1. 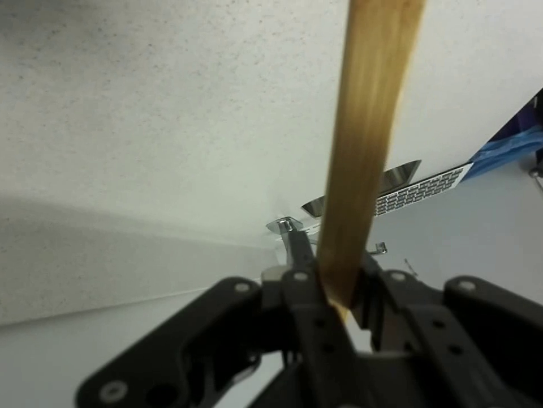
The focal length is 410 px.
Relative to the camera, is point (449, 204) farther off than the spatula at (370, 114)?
Yes.

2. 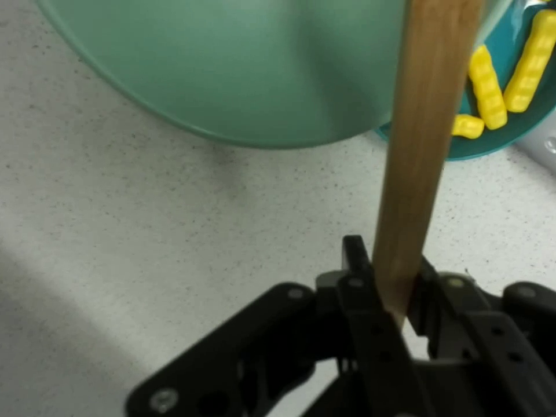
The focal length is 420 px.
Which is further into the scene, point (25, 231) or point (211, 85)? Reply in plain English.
point (25, 231)

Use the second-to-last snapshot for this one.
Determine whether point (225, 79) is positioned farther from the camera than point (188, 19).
Yes.

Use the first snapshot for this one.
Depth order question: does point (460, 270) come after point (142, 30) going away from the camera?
Yes.

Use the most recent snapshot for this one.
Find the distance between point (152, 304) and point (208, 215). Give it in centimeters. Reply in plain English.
About 11.5 centimetres, straight-line.

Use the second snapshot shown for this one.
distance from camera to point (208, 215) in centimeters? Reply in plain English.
Roughly 30.9 centimetres.

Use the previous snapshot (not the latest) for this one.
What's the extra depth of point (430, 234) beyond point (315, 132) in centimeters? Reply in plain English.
151.5 centimetres farther.

